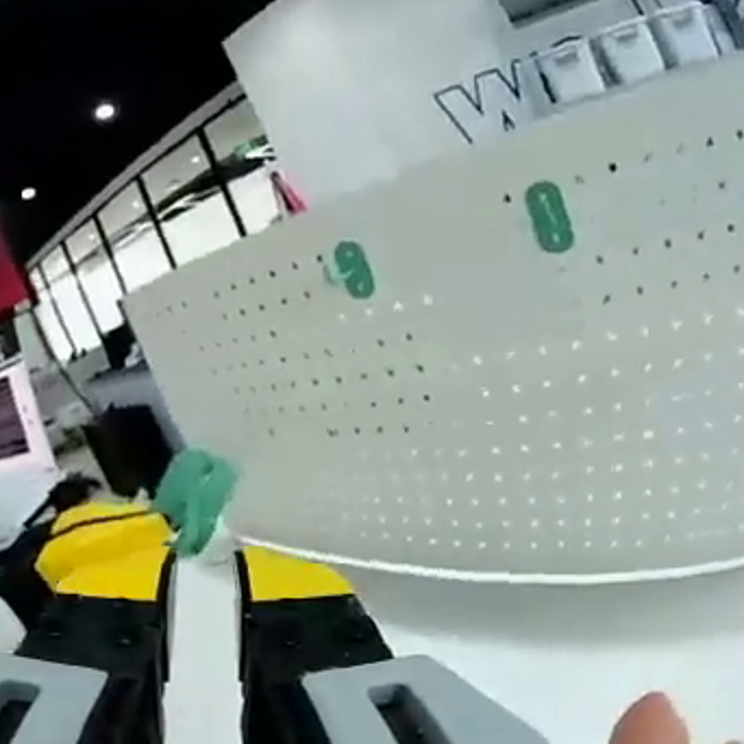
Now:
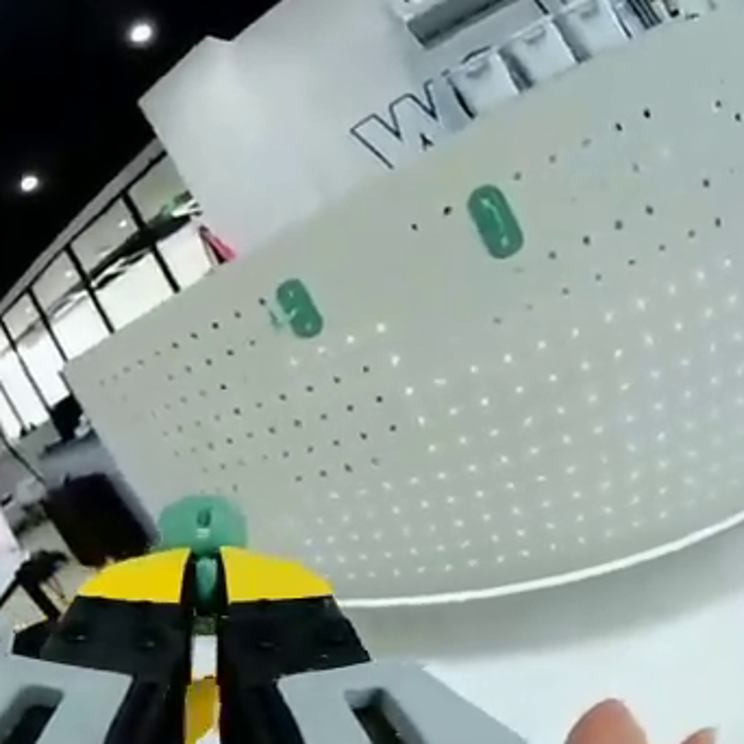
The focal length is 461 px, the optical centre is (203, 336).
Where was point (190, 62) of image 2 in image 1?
[277, 8]
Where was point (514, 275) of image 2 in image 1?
[560, 272]
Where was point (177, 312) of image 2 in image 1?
[237, 257]
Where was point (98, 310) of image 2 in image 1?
[162, 242]
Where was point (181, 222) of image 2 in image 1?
[254, 165]
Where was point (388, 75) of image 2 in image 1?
[476, 47]
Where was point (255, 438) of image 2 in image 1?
[297, 387]
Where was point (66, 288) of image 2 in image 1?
[132, 218]
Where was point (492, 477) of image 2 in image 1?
[513, 464]
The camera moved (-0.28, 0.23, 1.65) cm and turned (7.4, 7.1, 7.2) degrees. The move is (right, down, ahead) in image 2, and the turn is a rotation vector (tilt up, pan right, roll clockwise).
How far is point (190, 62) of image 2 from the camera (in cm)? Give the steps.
Same point in image 1: (277, 8)
Lens distortion: too large to triangulate
Depth by eye ≈ 260.1 cm
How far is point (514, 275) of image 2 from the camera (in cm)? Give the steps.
Same point in image 1: (560, 272)
Lens distortion: too large to triangulate
Depth by eye ≈ 23.5 cm
